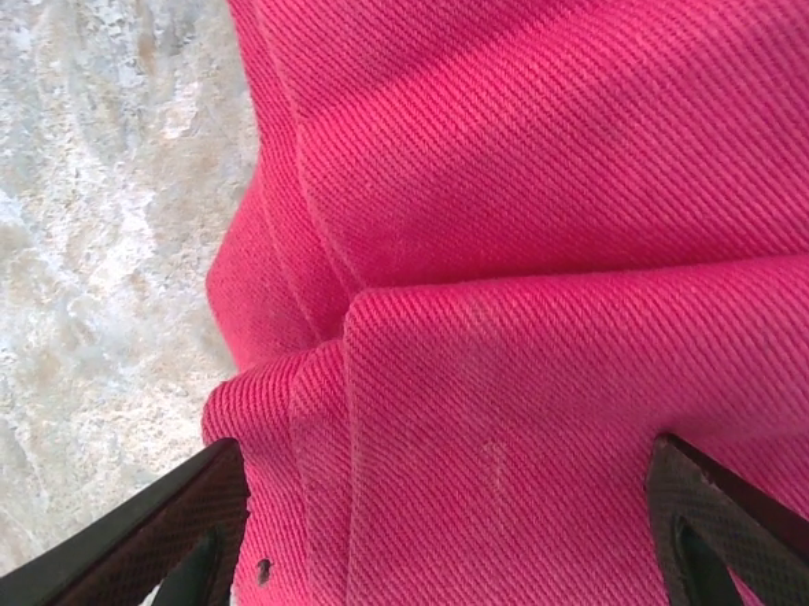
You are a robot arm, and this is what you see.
Input: Tell me if the pants at (549, 221) is further right than the fingers.
Output: Yes
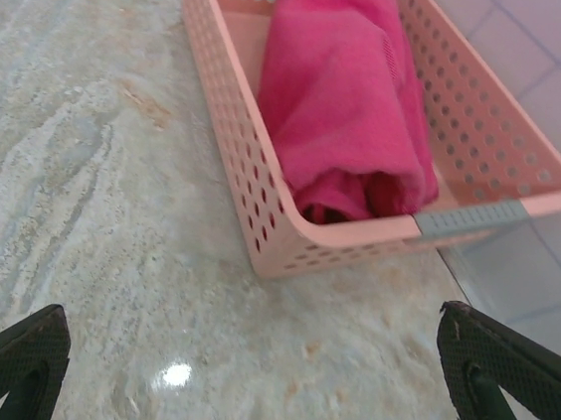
Input: Tell me if the basket at (233, 162) is further right than the fingers.
Output: No
